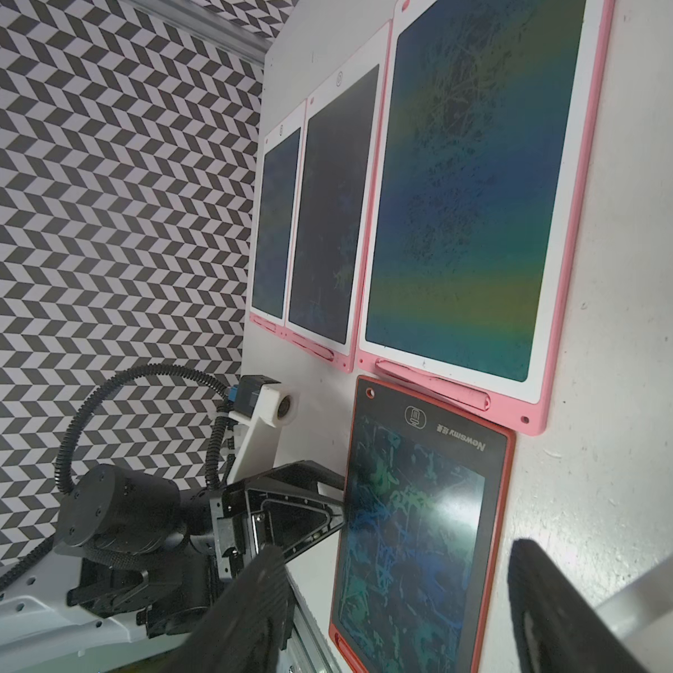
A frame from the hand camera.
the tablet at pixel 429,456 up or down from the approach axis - down
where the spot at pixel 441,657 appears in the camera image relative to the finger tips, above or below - below
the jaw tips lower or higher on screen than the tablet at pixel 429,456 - lower
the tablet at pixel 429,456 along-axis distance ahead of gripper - 13 cm
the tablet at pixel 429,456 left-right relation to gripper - right
